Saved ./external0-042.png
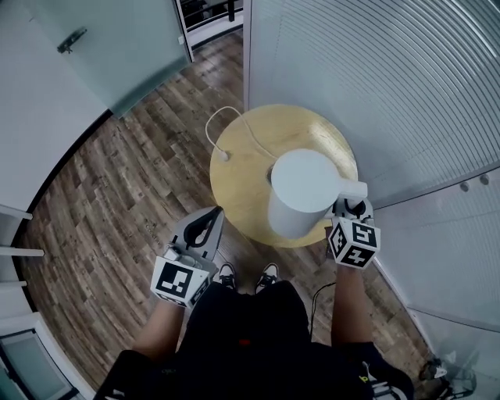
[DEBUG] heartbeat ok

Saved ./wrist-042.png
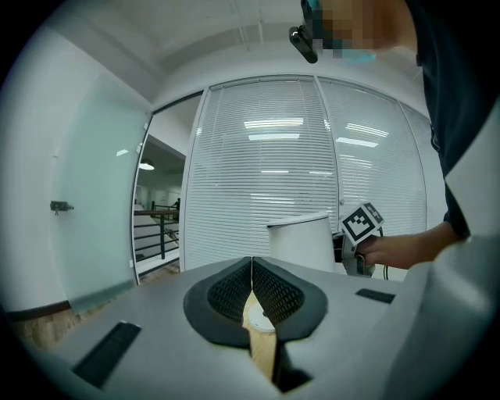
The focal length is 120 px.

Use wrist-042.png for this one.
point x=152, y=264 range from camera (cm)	157.3
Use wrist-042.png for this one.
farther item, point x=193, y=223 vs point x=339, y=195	point x=193, y=223
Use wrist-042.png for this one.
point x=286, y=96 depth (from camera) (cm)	83.8
